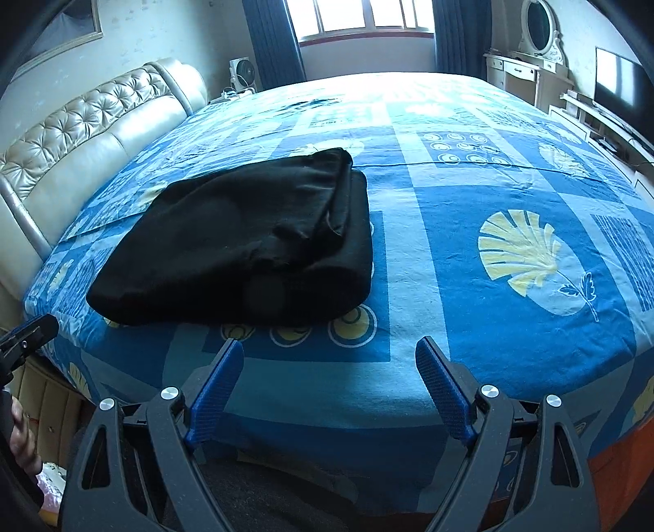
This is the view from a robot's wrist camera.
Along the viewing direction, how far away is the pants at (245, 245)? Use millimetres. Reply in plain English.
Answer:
Roughly 171 millimetres from the viewpoint.
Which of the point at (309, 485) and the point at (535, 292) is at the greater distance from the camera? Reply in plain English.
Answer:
The point at (535, 292) is more distant.
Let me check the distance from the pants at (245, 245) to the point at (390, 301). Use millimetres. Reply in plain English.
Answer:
roughly 113 millimetres
